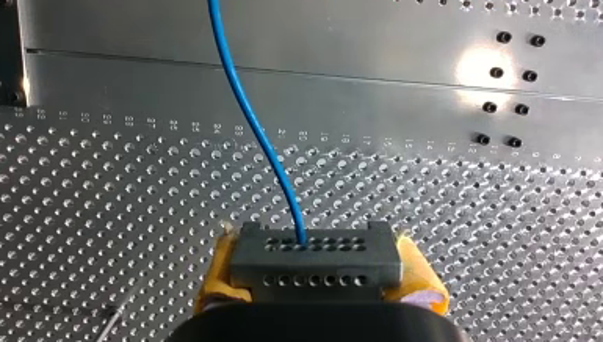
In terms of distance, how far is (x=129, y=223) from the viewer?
1.526ft

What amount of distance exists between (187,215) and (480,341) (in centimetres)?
33.7

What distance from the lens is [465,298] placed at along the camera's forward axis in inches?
19.18

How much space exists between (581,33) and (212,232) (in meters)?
0.383

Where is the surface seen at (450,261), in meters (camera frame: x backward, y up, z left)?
(-0.475, -0.091, -0.151)

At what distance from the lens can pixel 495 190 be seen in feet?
1.489

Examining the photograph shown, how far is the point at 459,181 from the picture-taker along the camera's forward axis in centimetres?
45.1

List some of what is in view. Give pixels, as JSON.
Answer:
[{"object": "cable", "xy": [248, 118]}, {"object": "grey connector block", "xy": [315, 256]}]

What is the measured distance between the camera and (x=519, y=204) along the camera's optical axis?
0.458 metres

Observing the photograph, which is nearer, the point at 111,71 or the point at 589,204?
the point at 111,71

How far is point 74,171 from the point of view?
450 millimetres

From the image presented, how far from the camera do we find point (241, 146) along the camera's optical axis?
44.3 cm

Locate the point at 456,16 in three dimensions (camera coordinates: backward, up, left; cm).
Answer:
(-41.0, 13.2, -13.3)

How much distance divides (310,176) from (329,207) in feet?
0.122

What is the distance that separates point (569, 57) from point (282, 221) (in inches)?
11.80

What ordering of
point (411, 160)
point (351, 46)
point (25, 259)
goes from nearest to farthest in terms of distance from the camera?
1. point (351, 46)
2. point (411, 160)
3. point (25, 259)

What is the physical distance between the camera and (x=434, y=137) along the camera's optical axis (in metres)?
0.439

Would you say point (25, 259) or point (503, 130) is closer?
point (503, 130)
